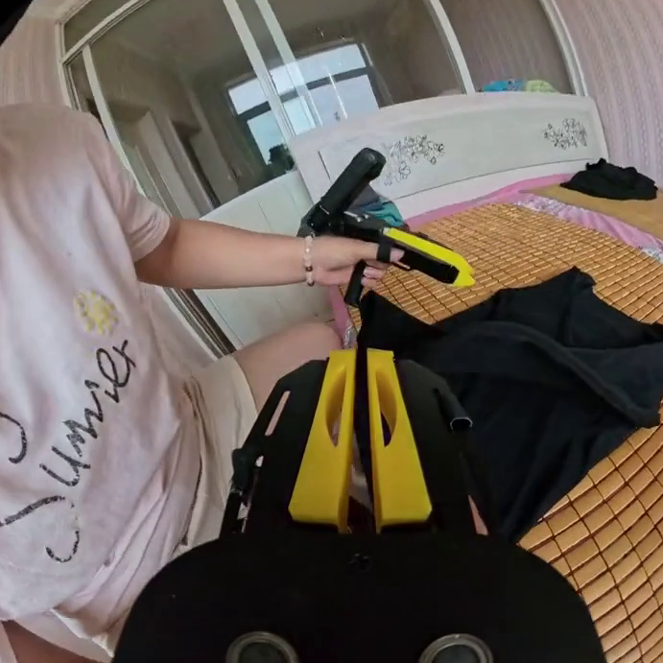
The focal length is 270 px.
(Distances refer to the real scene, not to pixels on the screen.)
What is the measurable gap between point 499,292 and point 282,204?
1190 millimetres

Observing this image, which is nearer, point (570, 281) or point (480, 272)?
point (570, 281)

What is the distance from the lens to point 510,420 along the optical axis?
295 mm

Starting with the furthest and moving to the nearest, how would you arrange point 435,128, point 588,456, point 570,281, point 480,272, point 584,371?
1. point 435,128
2. point 480,272
3. point 570,281
4. point 584,371
5. point 588,456

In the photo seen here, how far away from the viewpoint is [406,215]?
116.5 cm

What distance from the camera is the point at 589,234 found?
0.555 m

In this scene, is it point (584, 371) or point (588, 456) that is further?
point (584, 371)

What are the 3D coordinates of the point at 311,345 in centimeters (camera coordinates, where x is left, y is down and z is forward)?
(4.0, 2.8, 52.8)

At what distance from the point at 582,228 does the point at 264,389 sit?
101.8 cm

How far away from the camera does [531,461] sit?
9.56 inches

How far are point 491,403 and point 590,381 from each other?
0.159m

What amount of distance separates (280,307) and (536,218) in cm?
138.4

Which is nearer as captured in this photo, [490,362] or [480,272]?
[490,362]

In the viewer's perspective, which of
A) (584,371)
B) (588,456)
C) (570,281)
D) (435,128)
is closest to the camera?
(588,456)

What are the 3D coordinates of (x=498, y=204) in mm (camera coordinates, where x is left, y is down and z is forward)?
(-700, -562, 954)

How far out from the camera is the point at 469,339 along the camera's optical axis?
42.0 centimetres

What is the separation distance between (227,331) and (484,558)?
5.936 ft

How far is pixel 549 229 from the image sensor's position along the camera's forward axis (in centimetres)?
65.7

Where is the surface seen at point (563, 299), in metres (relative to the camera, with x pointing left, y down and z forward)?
(-0.448, -0.071, 0.401)

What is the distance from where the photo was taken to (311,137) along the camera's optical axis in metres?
1.027

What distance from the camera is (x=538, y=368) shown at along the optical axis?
0.325 m

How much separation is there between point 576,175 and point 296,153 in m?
1.379

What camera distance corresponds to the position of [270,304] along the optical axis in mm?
1612
